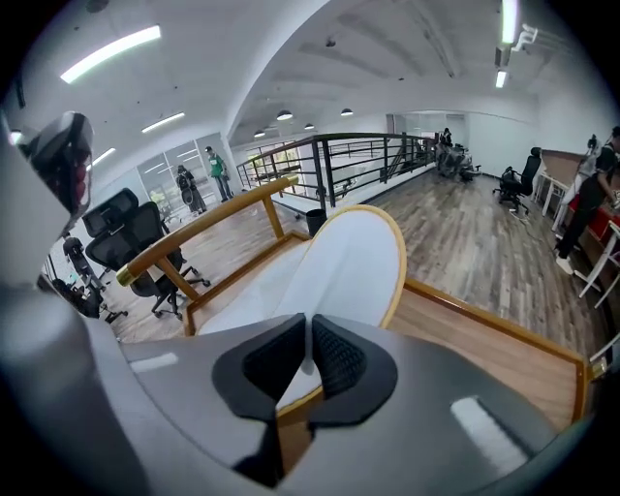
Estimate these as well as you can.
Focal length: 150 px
> Can you estimate how far the spot at pixel 312,219 is from the round rail located at 204,226 in meters?
1.27
> Give me the direct distance from the spot at pixel 381,188 to the spot at pixel 278,201. I need it in meters.
1.88
> If you stretched a string from the spot at pixel 426,203 straight to the spot at pixel 183,254, how long would it be in meters?
3.86
> Please report the distance between the lens and the round rail located at 204,226. I need it in meters.
0.22
> Looking from the camera, how much further away is the spot at pixel 278,201 than the spot at pixel 426,203 in meters?
0.86
> How much distance lies between the spot at pixel 235,263 and the spot at pixel 278,201, point to point in meters?
1.54
> At what distance from the camera does the spot at pixel 381,188 appear in meters?
2.36
